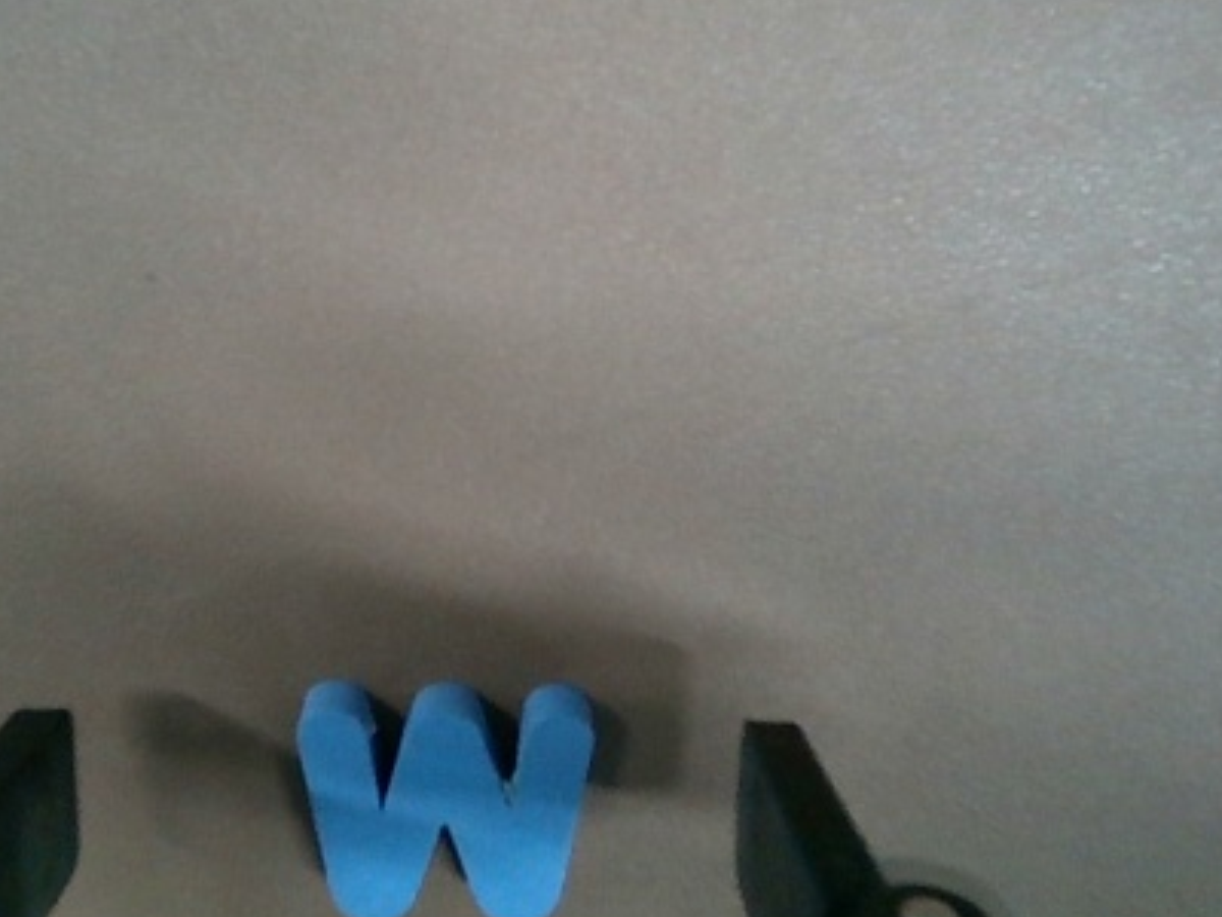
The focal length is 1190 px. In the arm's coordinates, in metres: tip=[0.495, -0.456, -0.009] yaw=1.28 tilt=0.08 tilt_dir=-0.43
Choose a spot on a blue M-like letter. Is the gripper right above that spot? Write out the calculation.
Blue M-like letter: pixel (511, 826)
Where the gripper would land: (408, 781)
Offset right in the image ~ 0.014 m
Offset up in the image ~ -0.001 m
Image right, in the arm's axes = (cos(yaw), sin(yaw)) = (cos(1.28), sin(1.28)) = (0.287, 0.958)
Image up, in the arm's axes = (-sin(yaw), cos(yaw)) = (-0.958, 0.287)
Move = offset right * image right + offset up * image up = 0.014 * (0.287, 0.958) + (-0.001) * (-0.958, 0.287) = (0.005, 0.013) m
New position = tip + move = (0.495, -0.456) + (0.005, 0.013) = (0.500, -0.443) m
Distance to move = sqrt(0.005**2 + 0.013**2) = 0.014 m
Lined up (within 0.02 m)? 0.014 < 0.02, so yes
